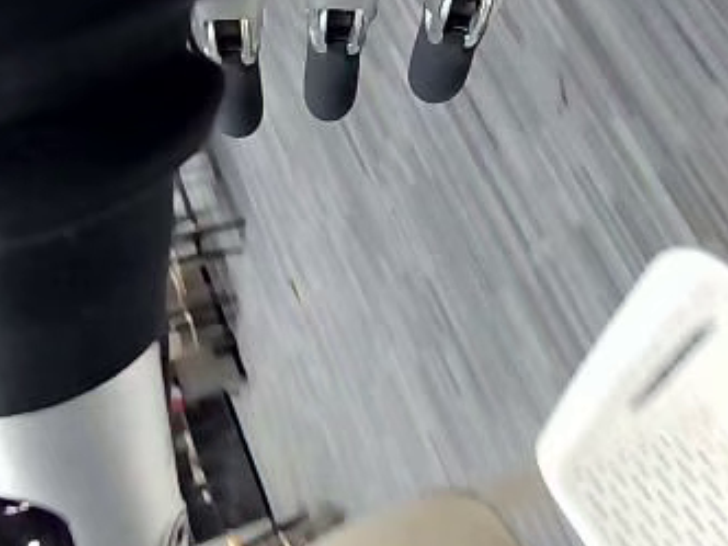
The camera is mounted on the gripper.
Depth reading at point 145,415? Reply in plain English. The camera sees point 145,415 at a depth of 7.4 cm.
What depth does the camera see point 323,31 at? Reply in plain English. Point 323,31 is at a depth of 17.3 cm.
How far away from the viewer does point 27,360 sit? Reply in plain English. Along the camera's viewing axis, point 27,360 is 5.9 cm out.
